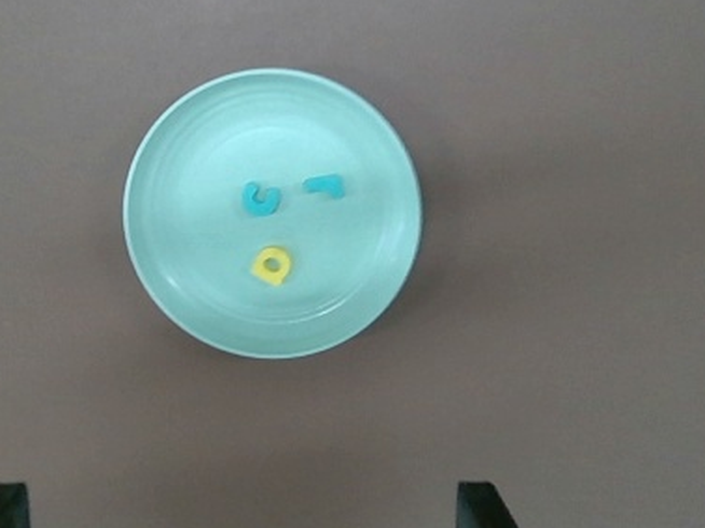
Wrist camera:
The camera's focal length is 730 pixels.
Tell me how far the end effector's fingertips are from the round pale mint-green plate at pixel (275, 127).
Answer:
Around 34.9 cm, I'd say.
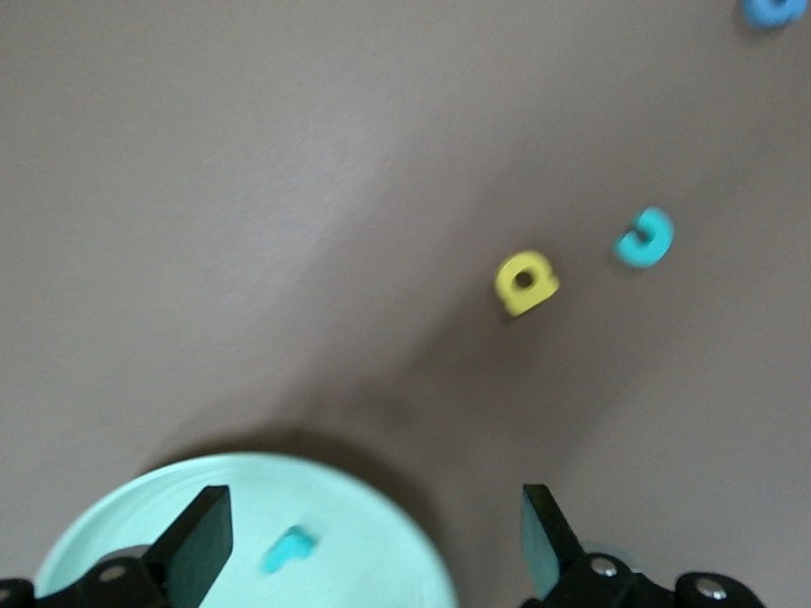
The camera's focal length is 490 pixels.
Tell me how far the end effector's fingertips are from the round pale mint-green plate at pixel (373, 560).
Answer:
Around 10.4 cm, I'd say.
